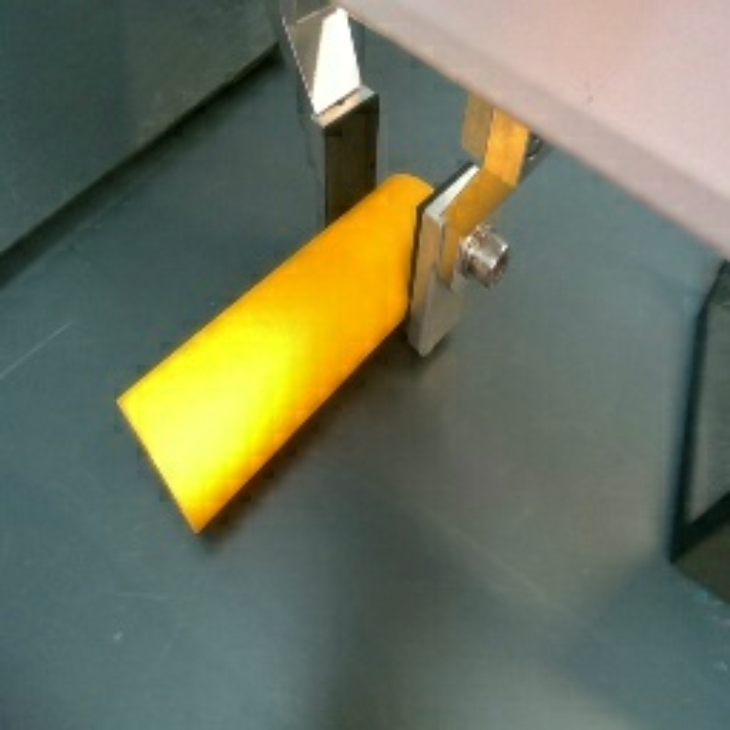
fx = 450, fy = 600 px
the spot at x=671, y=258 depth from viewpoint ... 17.1 centimeters.
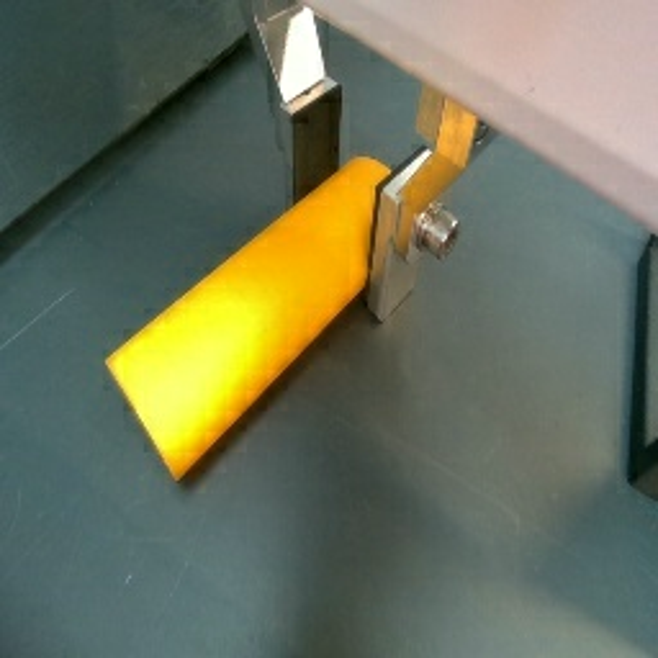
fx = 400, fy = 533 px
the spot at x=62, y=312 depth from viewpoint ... 13.7 centimeters.
